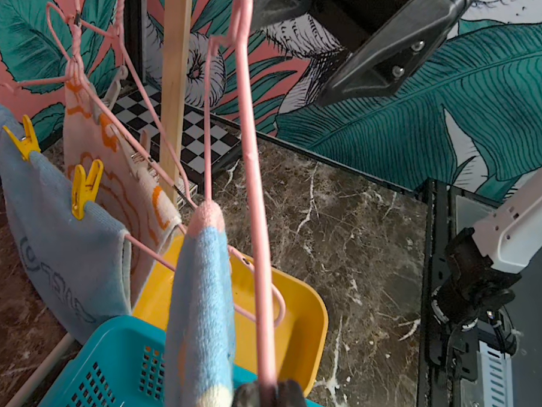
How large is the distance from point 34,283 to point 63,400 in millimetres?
198

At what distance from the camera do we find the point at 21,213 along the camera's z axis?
0.451 m

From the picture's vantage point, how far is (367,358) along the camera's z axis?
0.599m

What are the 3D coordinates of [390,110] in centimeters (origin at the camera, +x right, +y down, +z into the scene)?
(24.6, -18.4, 83.2)

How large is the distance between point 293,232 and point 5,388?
1.485 ft

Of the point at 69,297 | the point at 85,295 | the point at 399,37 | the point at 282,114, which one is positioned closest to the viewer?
the point at 399,37

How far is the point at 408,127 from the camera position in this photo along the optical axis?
33.23 inches

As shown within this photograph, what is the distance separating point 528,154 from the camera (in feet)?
2.646

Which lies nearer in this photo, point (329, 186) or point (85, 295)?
point (85, 295)

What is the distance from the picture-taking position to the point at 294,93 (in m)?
0.881

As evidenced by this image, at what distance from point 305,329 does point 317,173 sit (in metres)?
0.347

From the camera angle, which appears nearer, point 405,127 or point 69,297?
point 69,297

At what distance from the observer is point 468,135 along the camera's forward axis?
818mm

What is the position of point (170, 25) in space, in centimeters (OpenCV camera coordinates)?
(-11.1, -18.5, 43.0)

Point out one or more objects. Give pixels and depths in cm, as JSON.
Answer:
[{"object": "cream towel", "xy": [130, 183], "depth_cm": 42.0}, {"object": "blue towel", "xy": [61, 246], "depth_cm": 42.2}]

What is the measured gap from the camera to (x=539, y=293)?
74.2 cm

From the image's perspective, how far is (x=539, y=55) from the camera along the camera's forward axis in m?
0.691

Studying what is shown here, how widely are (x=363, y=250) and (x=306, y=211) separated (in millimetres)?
121
